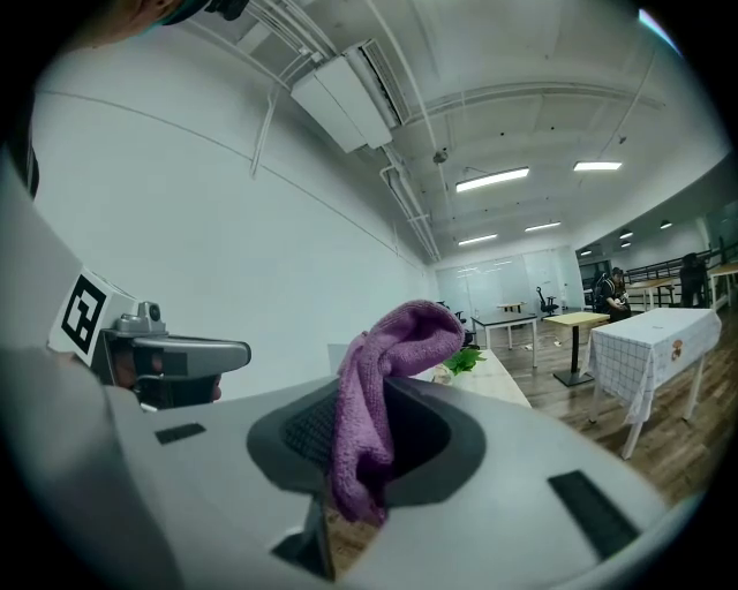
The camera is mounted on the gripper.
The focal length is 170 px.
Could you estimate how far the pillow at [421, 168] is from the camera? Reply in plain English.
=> I can't answer that: there isn't a pillow in the photo.
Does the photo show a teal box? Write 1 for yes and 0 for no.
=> 0
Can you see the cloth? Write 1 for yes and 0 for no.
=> 1
